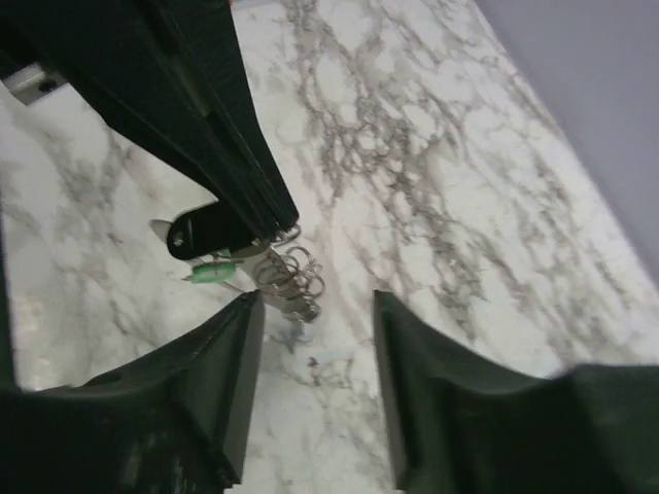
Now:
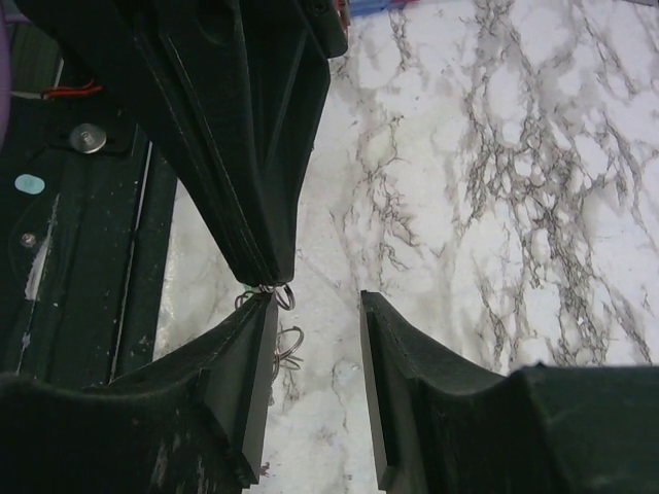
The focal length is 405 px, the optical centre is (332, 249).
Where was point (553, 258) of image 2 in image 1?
[415, 215]
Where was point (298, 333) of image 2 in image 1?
hidden
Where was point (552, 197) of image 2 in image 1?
[399, 162]
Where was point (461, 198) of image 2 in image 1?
[320, 181]
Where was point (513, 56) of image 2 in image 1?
[330, 46]
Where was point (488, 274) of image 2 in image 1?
[364, 244]
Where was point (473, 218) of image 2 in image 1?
[336, 197]
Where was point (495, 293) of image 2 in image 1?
[375, 260]
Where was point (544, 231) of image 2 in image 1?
[400, 193]
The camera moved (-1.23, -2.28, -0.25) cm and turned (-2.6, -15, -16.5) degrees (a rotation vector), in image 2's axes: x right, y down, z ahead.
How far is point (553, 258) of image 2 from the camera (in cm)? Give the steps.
Same point in image 1: (415, 215)
Lens distortion: small
Corrected for the turn = (415, 215) rotated by (2.6, 15, 16.5) degrees = (544, 236)
Shift in y = 236 - 258 = -22 px
Pixels from centre = 236 - 249 = -13 px
Depth = (focal length · move down - pixels from centre · move ahead) / shift = (405 · (-2.28) - (-13) · (-0.25)) / (-22) = (-923.4 - 3.25) / (-22) = -926.65 / (-22) = 42.1 cm
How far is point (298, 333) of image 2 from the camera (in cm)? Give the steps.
Same point in image 1: hidden, so can't triangulate
Depth ≈ 34.5 cm
